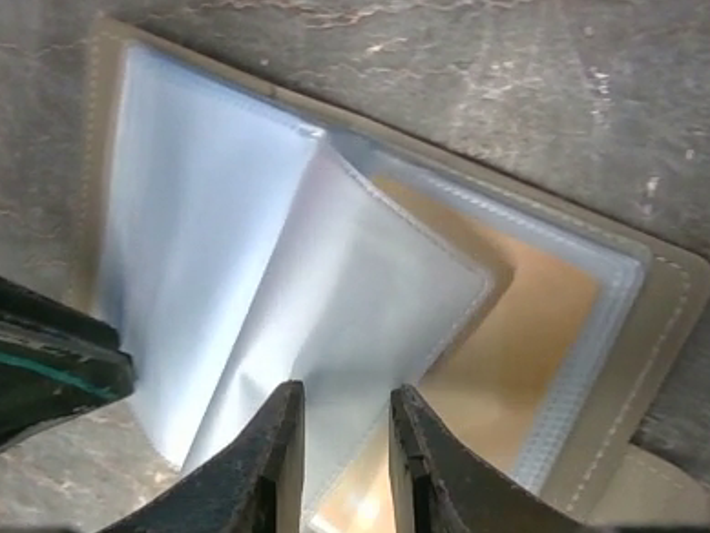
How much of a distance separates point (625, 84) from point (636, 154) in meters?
0.01

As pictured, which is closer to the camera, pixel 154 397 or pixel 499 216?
pixel 499 216

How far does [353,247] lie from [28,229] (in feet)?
0.39

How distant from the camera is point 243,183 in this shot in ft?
0.58

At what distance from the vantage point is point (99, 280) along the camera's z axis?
21.4cm

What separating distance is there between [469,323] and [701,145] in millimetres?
58

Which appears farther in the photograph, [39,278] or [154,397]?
[39,278]

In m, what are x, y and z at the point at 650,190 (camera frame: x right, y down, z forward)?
(0.057, -0.014, 0.138)

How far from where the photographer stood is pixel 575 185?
0.475 feet

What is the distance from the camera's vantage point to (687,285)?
0.14 metres

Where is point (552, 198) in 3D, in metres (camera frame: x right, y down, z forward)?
(0.040, -0.014, 0.147)

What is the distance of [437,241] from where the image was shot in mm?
158

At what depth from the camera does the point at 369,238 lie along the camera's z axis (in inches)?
6.46

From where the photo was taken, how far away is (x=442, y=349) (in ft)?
0.53

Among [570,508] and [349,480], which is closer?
[570,508]

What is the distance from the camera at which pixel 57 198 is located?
0.22 m

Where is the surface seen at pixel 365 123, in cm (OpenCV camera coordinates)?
(0.2, -3.2, 16.4)

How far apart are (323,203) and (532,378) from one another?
2.41 inches

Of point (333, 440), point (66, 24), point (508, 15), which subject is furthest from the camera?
point (66, 24)

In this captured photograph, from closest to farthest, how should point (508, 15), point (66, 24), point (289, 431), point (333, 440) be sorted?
point (289, 431) → point (508, 15) → point (333, 440) → point (66, 24)

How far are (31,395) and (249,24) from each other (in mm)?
107

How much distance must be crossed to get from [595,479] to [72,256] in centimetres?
16.2

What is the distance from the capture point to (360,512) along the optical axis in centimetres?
18.3
